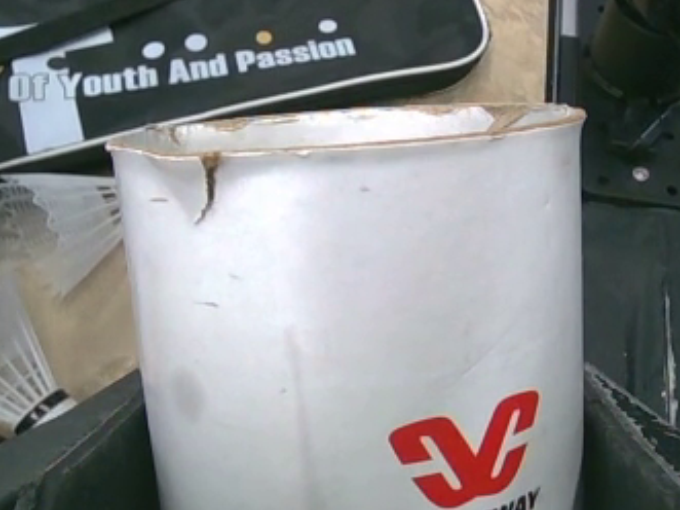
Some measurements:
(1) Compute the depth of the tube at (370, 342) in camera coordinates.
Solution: The distance between the camera and the tube at (370, 342) comes out to 8.7 cm.
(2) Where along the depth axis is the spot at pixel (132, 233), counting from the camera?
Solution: The depth of the spot at pixel (132, 233) is 10.1 cm.
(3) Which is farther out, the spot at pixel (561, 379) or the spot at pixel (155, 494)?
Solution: Of the spot at pixel (561, 379) and the spot at pixel (155, 494), the camera is farther from the spot at pixel (155, 494).
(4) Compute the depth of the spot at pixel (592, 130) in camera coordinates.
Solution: The z-distance from the camera to the spot at pixel (592, 130) is 46.2 cm.
